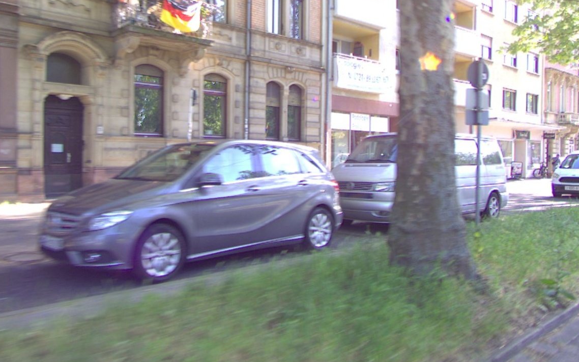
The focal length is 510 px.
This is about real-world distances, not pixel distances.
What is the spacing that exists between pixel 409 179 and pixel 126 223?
9.25ft

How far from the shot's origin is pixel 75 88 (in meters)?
12.6

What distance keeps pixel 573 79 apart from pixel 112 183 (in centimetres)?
4508

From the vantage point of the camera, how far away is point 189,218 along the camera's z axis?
18.0ft

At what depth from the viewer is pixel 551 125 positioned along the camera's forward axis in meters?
38.6

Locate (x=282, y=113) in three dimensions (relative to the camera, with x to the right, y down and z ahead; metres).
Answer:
(-0.29, -2.38, 18.63)

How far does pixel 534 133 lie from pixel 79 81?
32.5m

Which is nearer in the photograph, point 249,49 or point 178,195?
point 178,195

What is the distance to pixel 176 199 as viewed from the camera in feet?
17.7

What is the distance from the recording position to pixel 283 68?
59.9ft

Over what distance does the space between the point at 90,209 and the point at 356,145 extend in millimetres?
6643

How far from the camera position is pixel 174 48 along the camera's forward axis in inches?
586

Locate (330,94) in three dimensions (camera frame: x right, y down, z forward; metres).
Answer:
(1.56, -3.28, 20.40)

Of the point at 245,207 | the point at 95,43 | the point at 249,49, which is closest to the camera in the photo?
the point at 245,207

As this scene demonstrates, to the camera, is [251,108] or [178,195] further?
[251,108]

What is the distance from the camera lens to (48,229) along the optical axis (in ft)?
17.3

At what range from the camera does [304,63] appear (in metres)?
18.9

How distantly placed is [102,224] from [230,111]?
39.4ft

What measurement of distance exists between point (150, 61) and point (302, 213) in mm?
9472

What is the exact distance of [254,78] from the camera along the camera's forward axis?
17.3 metres

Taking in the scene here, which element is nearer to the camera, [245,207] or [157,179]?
[157,179]

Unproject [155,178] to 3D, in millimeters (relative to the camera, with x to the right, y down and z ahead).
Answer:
(-1490, -21, 5499)

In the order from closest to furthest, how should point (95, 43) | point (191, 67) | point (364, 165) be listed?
point (364, 165)
point (95, 43)
point (191, 67)
